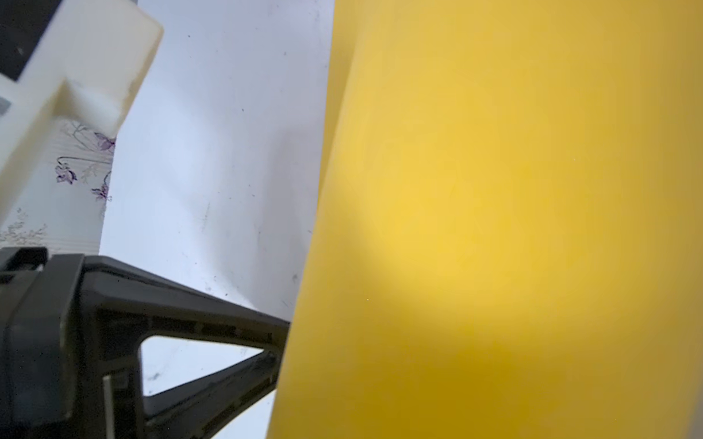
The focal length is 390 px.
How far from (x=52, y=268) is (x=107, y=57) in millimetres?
56

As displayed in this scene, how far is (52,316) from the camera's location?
88mm

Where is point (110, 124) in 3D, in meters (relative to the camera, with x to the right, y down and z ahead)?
(-0.066, -0.024, 0.109)

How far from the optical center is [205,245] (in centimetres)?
21.2

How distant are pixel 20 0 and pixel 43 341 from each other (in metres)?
0.08

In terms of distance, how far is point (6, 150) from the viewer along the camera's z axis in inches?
3.73

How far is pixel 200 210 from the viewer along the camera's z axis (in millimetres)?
218

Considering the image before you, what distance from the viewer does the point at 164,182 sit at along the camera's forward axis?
25.1cm

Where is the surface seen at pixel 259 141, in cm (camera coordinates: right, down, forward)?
(-4.2, -3.3, 18.4)

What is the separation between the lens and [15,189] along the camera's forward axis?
0.10 metres

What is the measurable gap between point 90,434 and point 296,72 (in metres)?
0.14

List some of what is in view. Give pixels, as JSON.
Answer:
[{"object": "arched yellow paper", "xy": [541, 280]}]

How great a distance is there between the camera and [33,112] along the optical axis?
99 millimetres

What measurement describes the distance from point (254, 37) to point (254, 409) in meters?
0.16

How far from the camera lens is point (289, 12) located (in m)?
0.18
